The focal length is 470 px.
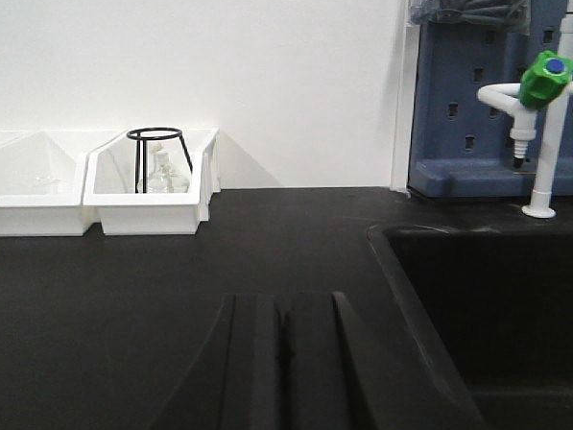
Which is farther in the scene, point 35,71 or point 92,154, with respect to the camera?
point 35,71

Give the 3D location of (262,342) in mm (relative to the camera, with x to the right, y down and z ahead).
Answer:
(-5, 25, 94)

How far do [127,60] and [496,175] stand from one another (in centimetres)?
63.3

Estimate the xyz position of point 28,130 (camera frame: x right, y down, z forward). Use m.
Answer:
(-0.450, -0.149, 0.825)

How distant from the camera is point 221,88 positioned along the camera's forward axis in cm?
80.8

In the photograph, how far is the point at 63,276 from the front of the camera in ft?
1.829

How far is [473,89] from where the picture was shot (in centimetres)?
78.8

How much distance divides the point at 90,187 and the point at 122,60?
26.7cm

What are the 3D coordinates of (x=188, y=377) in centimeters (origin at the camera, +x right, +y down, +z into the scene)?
(-1.7, 2.9, 8.5)

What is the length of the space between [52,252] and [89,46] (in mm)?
364

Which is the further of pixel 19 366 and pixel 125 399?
pixel 19 366

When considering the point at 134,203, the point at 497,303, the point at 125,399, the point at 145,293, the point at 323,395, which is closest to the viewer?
the point at 323,395

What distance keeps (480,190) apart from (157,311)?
1.751 ft

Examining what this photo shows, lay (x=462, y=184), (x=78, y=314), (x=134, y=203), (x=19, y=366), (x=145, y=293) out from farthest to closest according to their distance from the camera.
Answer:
(x=462, y=184)
(x=134, y=203)
(x=145, y=293)
(x=78, y=314)
(x=19, y=366)

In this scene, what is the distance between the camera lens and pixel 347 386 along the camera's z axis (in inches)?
3.32

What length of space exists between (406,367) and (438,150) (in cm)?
51.7

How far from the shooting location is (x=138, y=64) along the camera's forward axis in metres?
0.790

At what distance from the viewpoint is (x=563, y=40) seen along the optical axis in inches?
24.98

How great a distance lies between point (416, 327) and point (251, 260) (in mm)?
223

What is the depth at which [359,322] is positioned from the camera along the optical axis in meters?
0.102

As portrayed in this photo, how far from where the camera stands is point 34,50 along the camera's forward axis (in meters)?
0.776

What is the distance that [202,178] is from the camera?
658 millimetres

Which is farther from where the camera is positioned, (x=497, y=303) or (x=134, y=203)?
(x=497, y=303)
